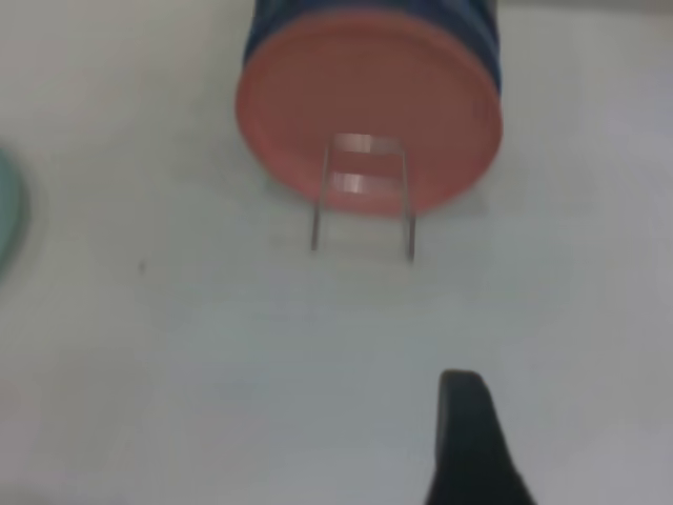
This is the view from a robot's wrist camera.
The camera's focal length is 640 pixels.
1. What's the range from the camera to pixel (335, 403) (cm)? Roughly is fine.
About 50 cm.
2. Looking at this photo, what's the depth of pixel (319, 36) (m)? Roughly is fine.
Looks like 0.44 m.
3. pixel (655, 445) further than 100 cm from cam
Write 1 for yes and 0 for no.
0
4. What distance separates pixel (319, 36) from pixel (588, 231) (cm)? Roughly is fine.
Looks like 29 cm.
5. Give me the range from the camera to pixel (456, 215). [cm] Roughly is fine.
The depth is 58 cm.
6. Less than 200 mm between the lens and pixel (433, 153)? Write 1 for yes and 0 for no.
0
